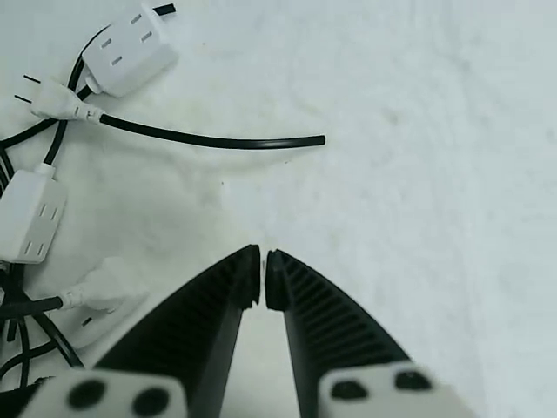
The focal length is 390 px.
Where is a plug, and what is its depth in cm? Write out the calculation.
Position in the image: (33, 198)
Opposite edges: (33, 171), (33, 263)
Size in pixels = 263 − 171 = 92 px
Real size ≈ 5.0 cm
Depth = focal length × real size / size in pixels = 390 × 5.0 / 92 = 21.2 cm
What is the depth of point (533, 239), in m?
0.20
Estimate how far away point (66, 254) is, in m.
0.23
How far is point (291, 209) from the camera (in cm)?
21.9
